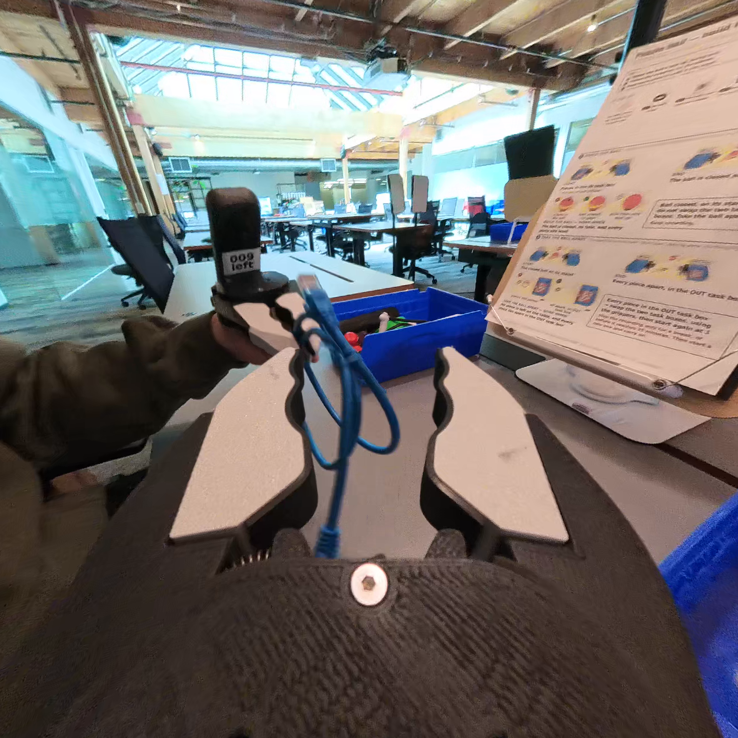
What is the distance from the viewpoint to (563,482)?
0.07 metres

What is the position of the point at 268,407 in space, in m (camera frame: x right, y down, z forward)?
(-0.030, 0.011, 0.092)

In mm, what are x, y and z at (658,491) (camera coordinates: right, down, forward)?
(314, 133, 336)

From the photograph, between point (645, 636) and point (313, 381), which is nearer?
point (645, 636)

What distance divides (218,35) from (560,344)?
19.074 ft

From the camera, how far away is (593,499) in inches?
2.67

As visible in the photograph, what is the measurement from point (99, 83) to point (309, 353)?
18.401 feet

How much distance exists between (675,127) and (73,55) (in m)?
6.95

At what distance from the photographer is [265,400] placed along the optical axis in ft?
0.31

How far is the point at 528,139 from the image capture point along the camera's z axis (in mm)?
1633

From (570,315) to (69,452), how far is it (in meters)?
0.67

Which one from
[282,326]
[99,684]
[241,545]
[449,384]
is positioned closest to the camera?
[99,684]

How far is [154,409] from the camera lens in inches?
15.33

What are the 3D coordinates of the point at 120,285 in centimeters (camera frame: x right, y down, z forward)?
(-372.4, -124.5, 463.2)

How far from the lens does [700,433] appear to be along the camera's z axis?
41.3 centimetres

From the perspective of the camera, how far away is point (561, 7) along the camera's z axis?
4.53m

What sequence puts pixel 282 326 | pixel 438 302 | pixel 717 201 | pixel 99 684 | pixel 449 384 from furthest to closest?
pixel 438 302
pixel 717 201
pixel 282 326
pixel 449 384
pixel 99 684

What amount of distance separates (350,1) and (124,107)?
362.9 centimetres

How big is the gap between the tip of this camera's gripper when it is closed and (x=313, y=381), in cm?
13.3

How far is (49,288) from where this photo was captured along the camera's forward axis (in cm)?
419.2

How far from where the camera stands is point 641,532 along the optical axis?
29.5cm

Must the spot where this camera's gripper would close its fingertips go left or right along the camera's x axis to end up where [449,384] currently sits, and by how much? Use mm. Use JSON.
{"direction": "right", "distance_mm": 27}

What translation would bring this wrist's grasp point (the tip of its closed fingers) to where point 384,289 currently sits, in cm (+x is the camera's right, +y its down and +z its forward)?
(5.0, -25.1, 85.8)

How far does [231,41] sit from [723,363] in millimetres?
5908

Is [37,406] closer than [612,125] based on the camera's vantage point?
Yes

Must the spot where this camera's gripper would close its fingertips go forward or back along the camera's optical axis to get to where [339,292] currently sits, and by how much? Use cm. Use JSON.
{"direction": "forward", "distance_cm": 84.5}

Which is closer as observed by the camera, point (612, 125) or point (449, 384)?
point (449, 384)
